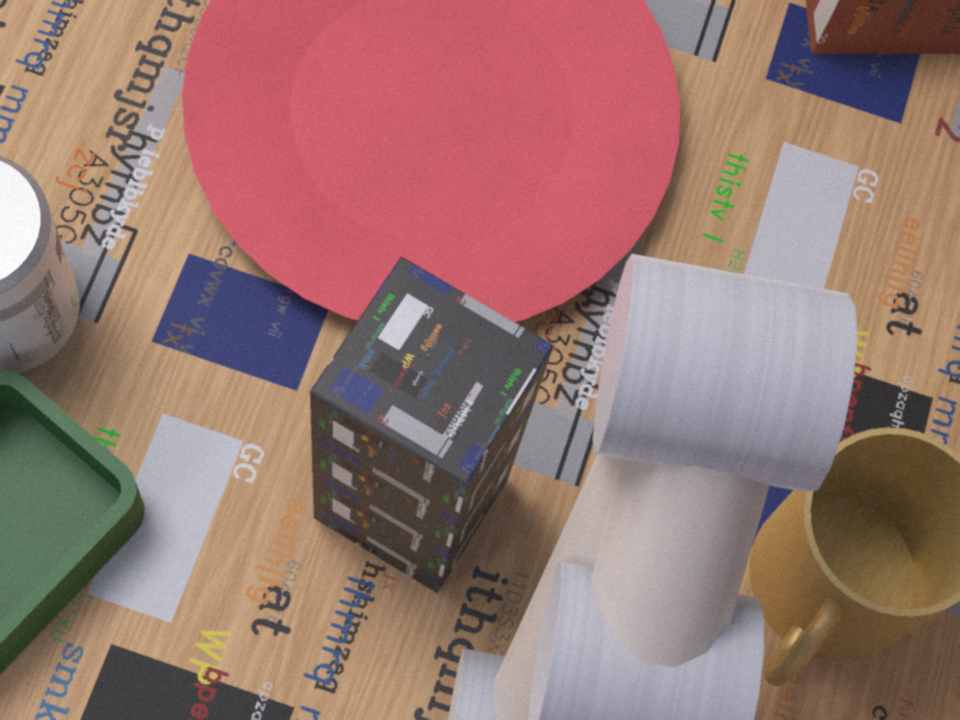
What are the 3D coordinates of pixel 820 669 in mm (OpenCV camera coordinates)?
(167, 152, 881)

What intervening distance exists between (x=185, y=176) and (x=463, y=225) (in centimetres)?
14.8

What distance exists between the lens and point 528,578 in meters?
0.885

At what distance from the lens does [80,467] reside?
88.2cm

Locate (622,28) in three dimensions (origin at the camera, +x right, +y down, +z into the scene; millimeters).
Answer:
(78, -181, 976)

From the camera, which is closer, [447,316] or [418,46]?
[447,316]

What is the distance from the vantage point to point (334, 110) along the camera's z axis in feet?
3.142

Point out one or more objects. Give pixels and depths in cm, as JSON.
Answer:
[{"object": "box", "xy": [421, 421], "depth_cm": 69.9}, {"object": "plate", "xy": [432, 141], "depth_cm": 95.6}]

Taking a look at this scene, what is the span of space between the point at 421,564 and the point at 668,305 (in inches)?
11.12

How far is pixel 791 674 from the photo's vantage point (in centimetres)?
80.3

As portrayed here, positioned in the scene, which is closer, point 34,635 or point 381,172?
point 34,635

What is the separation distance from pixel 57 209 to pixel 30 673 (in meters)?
0.241

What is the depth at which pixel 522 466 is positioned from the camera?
2.965 feet

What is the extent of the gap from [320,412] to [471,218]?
252 millimetres

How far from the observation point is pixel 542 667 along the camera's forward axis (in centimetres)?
68.8

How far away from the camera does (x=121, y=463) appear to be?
2.776 feet

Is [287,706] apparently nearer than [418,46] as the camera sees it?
Yes

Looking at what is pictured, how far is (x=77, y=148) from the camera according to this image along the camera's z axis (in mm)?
943
